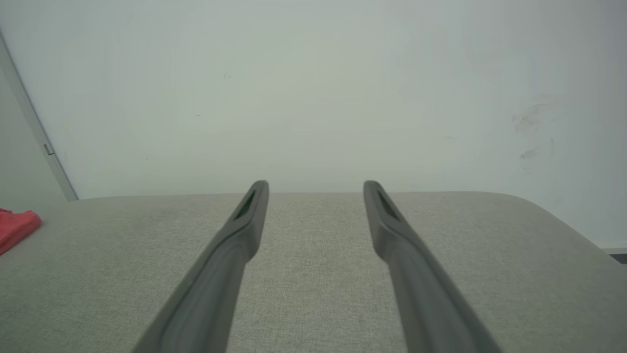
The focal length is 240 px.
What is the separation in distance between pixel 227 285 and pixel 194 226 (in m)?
0.39

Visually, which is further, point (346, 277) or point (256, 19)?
point (256, 19)

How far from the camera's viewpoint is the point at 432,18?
51.1 cm

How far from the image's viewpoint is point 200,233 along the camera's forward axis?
0.39 m

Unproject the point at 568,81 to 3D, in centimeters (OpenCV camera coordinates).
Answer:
(58.5, -21.3, 51.9)

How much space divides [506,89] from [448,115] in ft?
0.45

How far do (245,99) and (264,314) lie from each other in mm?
521

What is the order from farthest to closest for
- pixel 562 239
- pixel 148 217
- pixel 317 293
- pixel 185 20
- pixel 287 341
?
pixel 185 20, pixel 148 217, pixel 562 239, pixel 317 293, pixel 287 341

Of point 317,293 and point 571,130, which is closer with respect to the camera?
point 317,293

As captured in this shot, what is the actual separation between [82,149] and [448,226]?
1.03 metres

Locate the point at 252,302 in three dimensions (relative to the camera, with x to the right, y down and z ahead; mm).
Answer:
(-68, 142, 264)

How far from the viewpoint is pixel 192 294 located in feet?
0.20

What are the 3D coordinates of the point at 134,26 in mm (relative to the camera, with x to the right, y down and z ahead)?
(-450, -374, 585)

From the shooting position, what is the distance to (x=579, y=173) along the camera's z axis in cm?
59.4

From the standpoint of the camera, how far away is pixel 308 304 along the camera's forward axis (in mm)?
258

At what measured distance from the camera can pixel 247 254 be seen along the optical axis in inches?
3.27

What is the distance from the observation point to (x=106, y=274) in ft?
1.04

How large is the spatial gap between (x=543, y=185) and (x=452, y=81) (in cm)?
38.4

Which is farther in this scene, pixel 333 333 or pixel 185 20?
pixel 185 20

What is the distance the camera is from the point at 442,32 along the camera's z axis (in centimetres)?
51.8

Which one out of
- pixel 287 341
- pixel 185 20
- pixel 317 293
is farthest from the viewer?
pixel 185 20

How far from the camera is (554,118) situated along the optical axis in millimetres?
552

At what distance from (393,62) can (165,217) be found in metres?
0.58
